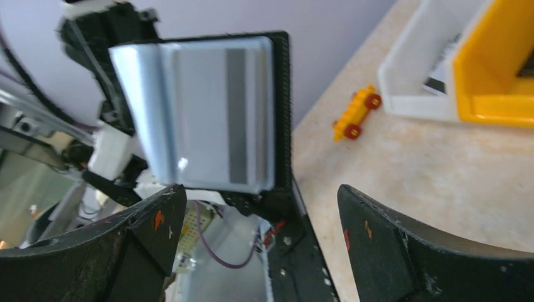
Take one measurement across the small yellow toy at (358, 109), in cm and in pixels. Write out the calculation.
Actual size ≈ 11.2 cm
Opposite edges: (338, 140), (374, 88)
Size in the image = √((374 − 338)² + (140 − 88)²) = 63 px
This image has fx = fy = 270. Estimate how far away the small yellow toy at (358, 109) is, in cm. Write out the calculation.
Distance = focal length × actual size ÷ size in the image = 270 × 11.2 ÷ 63 = 48.0 cm
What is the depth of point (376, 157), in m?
0.420
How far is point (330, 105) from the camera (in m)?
0.641
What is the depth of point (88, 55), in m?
0.241
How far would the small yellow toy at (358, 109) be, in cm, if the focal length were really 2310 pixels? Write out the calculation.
Distance = focal length × actual size ÷ size in the image = 2310 × 11.2 ÷ 63 = 410.7 cm
